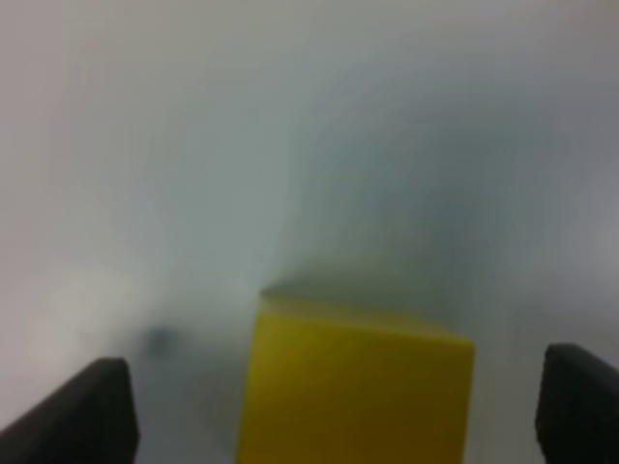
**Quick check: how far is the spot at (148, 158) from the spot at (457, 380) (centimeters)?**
Roughly 8.6 centimeters in a straight line.

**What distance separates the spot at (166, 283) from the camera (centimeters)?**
Roughly 14.0 centimeters from the viewpoint.

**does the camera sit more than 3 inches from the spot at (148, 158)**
yes

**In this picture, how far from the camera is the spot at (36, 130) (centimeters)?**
Roughly 13.9 centimeters from the viewpoint.

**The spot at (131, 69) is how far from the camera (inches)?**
The spot at (131, 69) sits about 5.6 inches away.

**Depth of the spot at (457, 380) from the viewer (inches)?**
4.1 inches.

